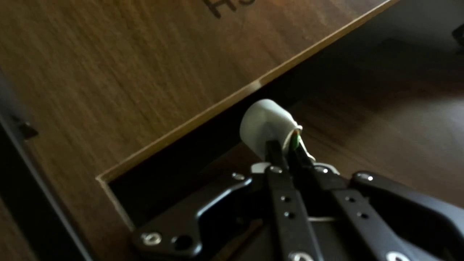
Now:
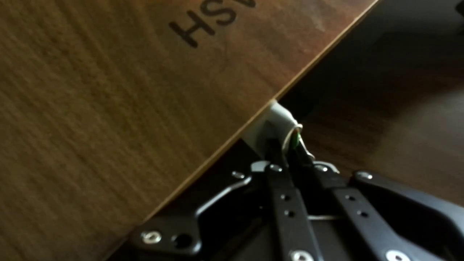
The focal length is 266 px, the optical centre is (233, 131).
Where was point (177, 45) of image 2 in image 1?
[204, 13]
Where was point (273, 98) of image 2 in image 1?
[273, 70]
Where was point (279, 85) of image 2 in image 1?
[280, 60]
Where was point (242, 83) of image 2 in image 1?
[251, 52]
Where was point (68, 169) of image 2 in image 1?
[109, 90]
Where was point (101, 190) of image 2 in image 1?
[132, 109]
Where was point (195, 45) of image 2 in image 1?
[218, 16]
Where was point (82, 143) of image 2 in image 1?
[121, 73]
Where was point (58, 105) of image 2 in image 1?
[107, 41]
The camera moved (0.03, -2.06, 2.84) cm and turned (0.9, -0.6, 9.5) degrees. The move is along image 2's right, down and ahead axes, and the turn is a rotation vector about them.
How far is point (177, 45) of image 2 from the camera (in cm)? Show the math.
Match in image 1: (204, 13)
Lens distortion: small
Corrected for the turn = (204, 13) rotated by (-0.9, 0.6, -9.5) degrees = (188, 24)
Shift in y = 24 - 45 = -21 px
Pixels from centre = 24 - 131 = -107 px
Depth = (focal length * move down - pixels from centre * move ahead) / shift = (266 * (-2.06) - (-107) * 2.84) / (-21) = (-547.96 - (-303.88)) / (-21) = -244.08 / (-21) = 11.6 cm
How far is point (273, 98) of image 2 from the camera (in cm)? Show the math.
Match in image 1: (273, 70)
Lens distortion: small
Corrected for the turn = (273, 70) rotated by (-0.9, 0.6, -9.5) degrees = (265, 68)
Shift in y = 68 - 98 = -30 px
Pixels from centre = 68 - 131 = -63 px
Depth = (focal length * move down - pixels from centre * move ahead) / shift = (266 * (-2.06) - (-63) * 2.84) / (-30) = (-547.96 - (-178.92)) / (-30) = -369.04 / (-30) = 12.3 cm
